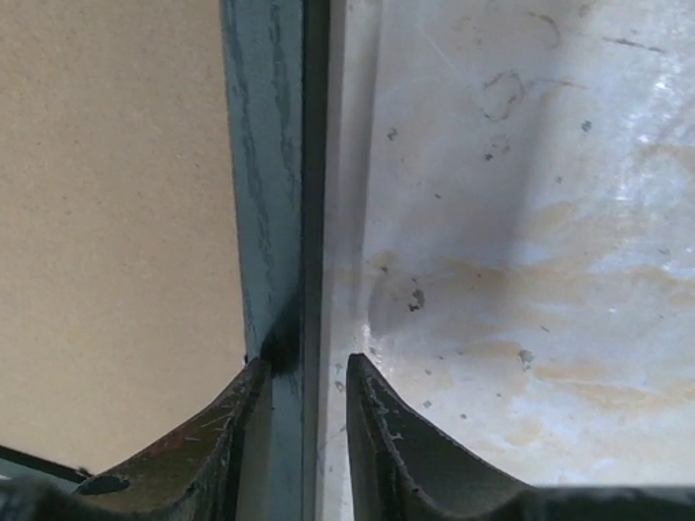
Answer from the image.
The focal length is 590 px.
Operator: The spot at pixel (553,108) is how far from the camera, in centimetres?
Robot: about 10.9 cm
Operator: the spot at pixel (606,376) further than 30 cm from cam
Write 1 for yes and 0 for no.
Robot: 0
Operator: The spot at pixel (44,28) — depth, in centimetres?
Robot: about 12.3 cm
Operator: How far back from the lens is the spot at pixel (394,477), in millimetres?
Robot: about 76 mm
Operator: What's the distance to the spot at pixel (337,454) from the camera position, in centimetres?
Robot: about 18.6 cm
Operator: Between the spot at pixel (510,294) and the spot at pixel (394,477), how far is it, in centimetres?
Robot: about 6.9 cm
